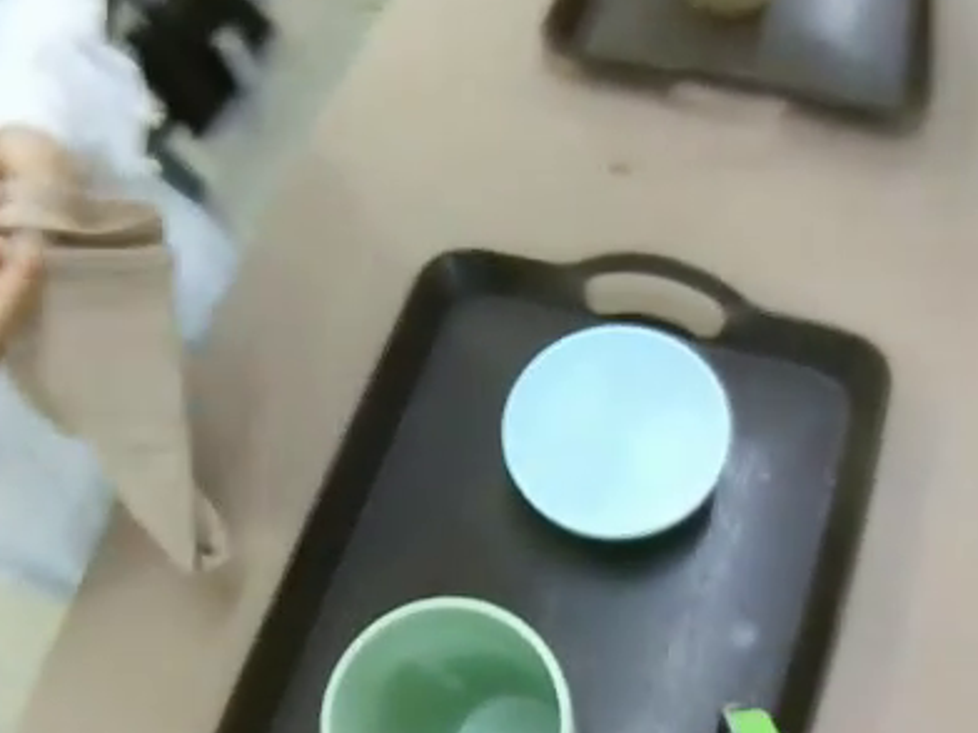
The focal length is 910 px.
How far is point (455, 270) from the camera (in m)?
0.550
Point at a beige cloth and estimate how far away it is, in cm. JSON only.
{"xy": [98, 357], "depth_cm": 44.5}
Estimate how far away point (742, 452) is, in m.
0.472
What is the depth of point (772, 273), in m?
0.513
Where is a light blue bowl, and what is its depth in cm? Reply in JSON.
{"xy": [614, 420], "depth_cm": 44.6}
